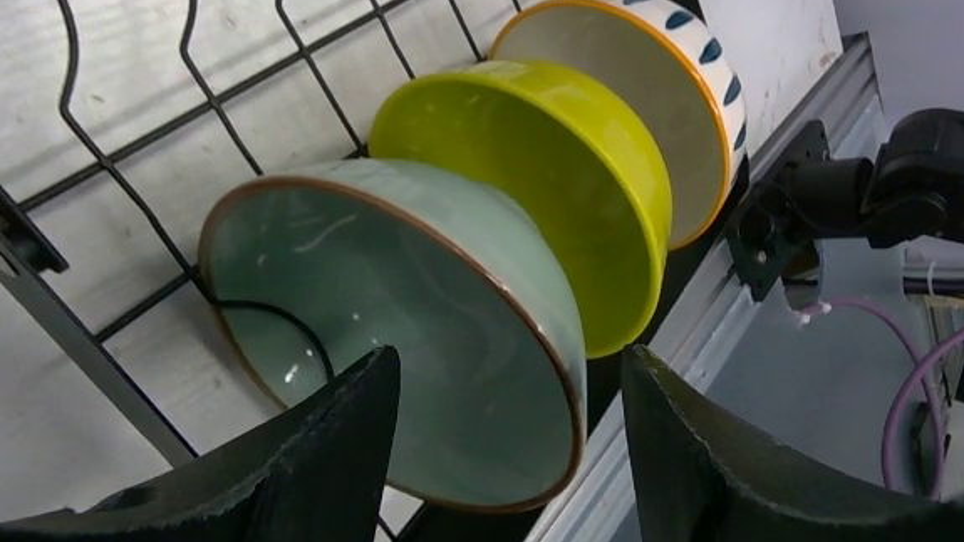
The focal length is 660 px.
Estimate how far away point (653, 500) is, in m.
0.11
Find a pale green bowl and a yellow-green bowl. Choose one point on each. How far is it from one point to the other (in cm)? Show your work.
Pale green bowl: pixel (408, 255), depth: about 19.2 cm
Yellow-green bowl: pixel (533, 130), depth: about 20.2 cm
Gap across the image: about 5.3 cm
Depth gap = 20.2 - 19.2 = 1.0 cm
Straight-line distance = sqrt(gap across the image^2 + depth gap^2) = sqrt(5.3^2 + 1.0^2) = 5.4 cm
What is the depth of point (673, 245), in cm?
27.1
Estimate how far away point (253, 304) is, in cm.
20.3
